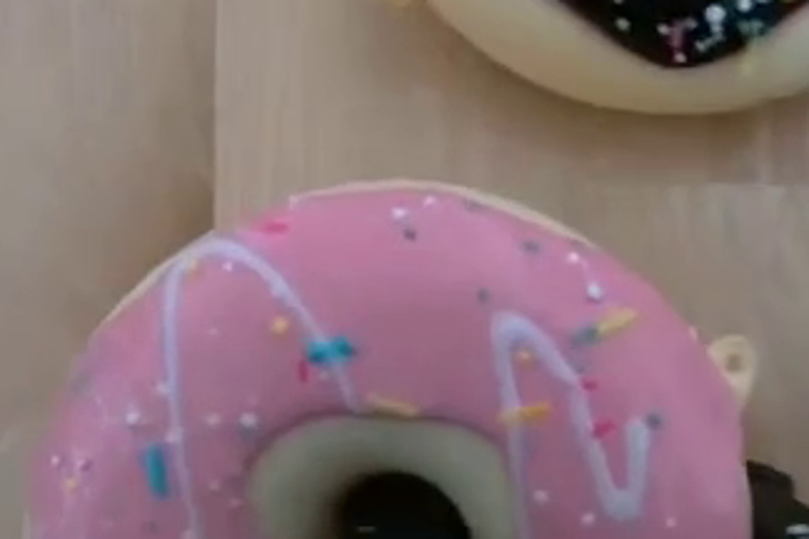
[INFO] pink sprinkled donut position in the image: (408,407)
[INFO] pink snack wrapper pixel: Not in the image.
